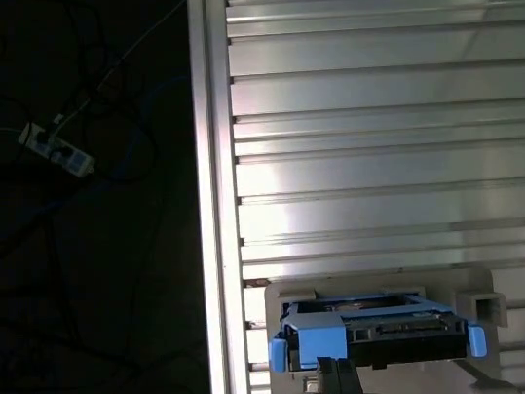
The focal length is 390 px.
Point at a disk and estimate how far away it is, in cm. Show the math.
Position in the image: (379, 333)
Endpoints: (269, 340), (475, 323)
Size in pixels = √((475 − 269)² + (340 − 323)²) = 207 px
True size ≈ 11.7 cm
Distance = focal length × true size / size in pixels = 390 × 11.7 / 207 = 22.0 cm
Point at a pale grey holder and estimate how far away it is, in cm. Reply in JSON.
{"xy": [482, 309], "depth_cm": 34.5}
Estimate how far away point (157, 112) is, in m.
1.213
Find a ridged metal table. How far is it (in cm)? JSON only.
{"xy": [390, 135], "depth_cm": 37.8}
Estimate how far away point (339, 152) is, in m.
0.377
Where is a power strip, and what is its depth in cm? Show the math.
Position in the image: (54, 149)
Endpoints: (23, 131), (92, 171)
Size in pixels = √((92 − 23)² + (171 − 131)²) = 80 px
True size ≈ 24.7 cm
Distance = focal length × true size / size in pixels = 390 × 24.7 / 80 = 120.4 cm
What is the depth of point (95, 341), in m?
1.176
